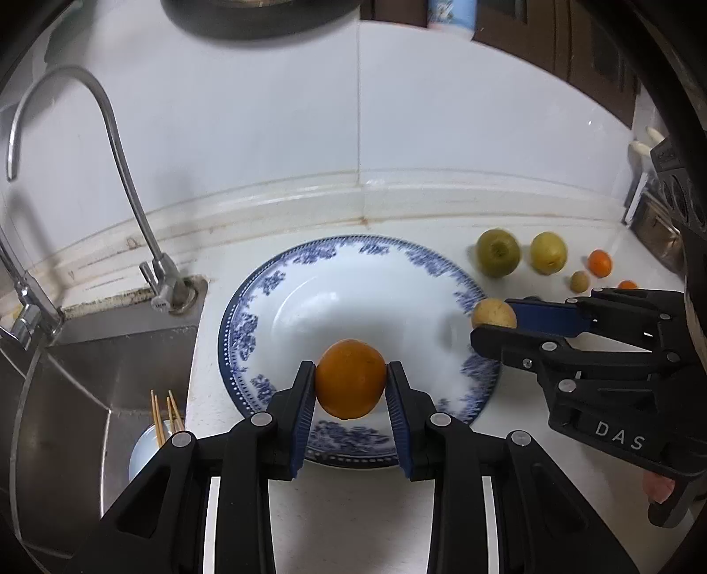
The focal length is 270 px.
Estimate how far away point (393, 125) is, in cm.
25.3
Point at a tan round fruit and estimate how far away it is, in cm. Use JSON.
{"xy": [489, 311], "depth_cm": 13.0}
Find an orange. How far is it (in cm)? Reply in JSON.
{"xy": [349, 375], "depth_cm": 10.2}
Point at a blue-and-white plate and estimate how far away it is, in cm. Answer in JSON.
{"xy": [391, 293], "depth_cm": 23.0}
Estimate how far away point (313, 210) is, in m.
0.301
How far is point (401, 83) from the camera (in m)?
0.217
